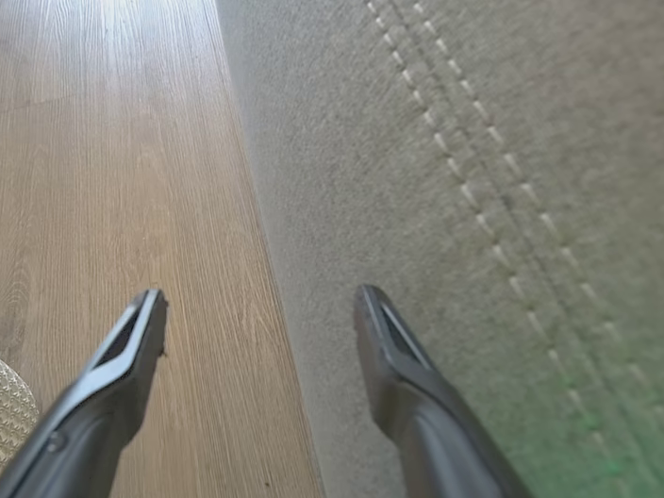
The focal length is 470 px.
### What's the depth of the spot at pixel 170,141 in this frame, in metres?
Roughly 0.533 metres.

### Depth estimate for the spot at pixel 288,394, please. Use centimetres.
Roughly 40.0 centimetres.

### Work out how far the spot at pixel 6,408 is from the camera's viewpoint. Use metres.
Roughly 0.305 metres.

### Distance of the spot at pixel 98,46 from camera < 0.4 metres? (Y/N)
N.

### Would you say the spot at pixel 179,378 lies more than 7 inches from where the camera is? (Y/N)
Y.

